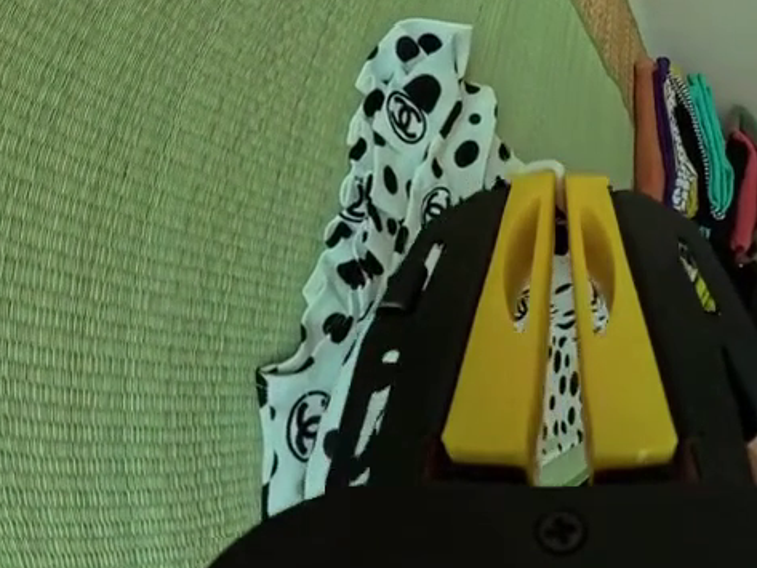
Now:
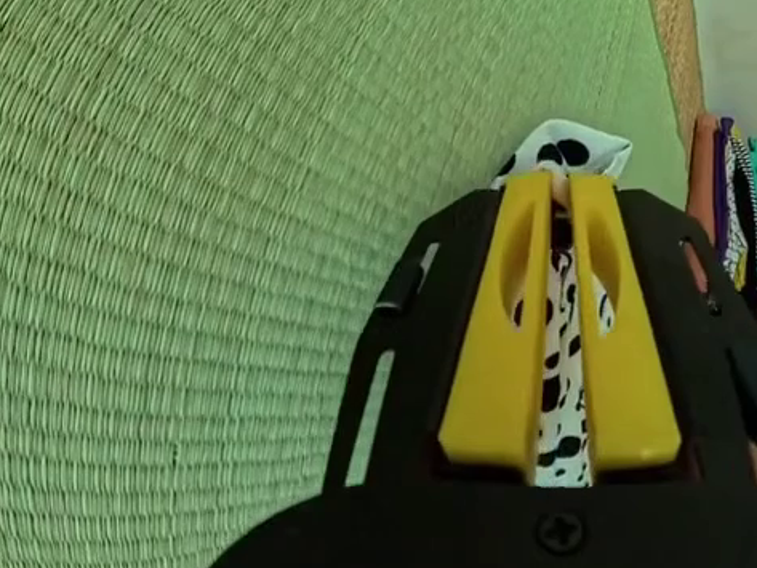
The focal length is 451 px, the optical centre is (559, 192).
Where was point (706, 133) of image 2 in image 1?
[645, 75]
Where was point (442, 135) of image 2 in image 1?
[318, 17]
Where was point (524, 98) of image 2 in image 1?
[392, 2]
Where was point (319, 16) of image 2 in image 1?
out of view
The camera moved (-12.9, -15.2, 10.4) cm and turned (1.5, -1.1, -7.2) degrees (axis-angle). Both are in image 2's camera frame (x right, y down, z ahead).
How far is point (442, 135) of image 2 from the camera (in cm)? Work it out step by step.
Same point in image 1: (318, 17)
Lens distortion: too large to triangulate
Depth ~ 29.6 cm
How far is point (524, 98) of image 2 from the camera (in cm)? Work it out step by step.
Same point in image 1: (392, 2)
Lens distortion: too large to triangulate
Depth ~ 39.7 cm
